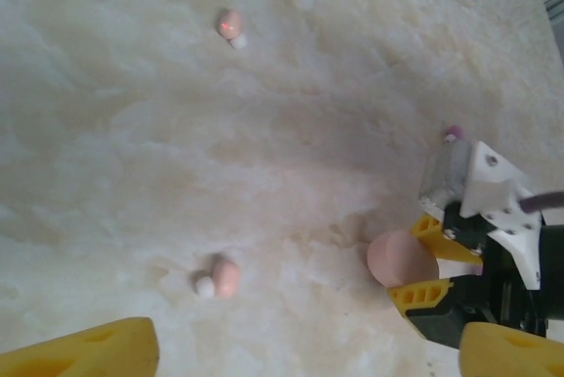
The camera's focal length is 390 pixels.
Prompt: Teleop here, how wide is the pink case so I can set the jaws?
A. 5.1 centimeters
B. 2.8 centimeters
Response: A

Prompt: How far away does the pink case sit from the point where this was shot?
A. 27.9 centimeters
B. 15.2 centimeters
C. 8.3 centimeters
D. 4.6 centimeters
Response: A

